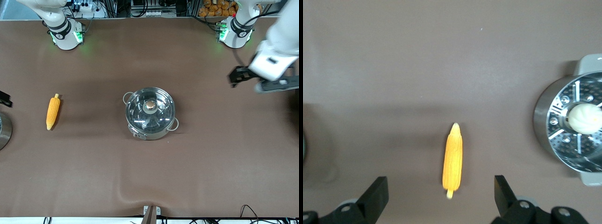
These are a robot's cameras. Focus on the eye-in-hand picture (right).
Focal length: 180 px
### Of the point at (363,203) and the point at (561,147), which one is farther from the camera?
The point at (561,147)

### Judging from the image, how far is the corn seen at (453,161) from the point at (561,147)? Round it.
Roughly 29 centimetres

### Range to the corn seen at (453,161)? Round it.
Roughly 46 centimetres

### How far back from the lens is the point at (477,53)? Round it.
Roughly 47 centimetres

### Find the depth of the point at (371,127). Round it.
Roughly 51 centimetres

